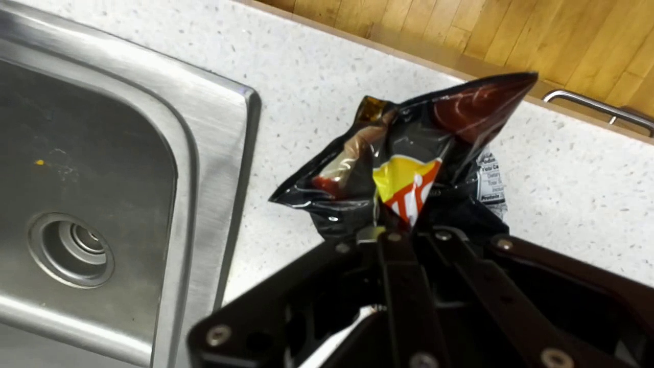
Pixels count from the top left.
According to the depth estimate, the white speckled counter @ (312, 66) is 21.2 centimetres from the camera.
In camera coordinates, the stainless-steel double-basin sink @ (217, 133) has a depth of 23.2 centimetres.
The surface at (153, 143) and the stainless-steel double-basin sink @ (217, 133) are 19.5 centimetres apart.
